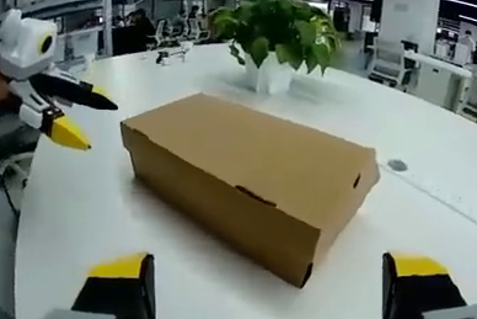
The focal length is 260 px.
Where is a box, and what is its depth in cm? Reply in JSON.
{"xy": [248, 175], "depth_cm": 23.2}
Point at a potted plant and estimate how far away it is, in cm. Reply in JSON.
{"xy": [273, 36], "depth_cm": 63.3}
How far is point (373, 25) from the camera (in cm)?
519.2
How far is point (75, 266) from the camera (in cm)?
20.1
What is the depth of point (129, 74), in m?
0.96
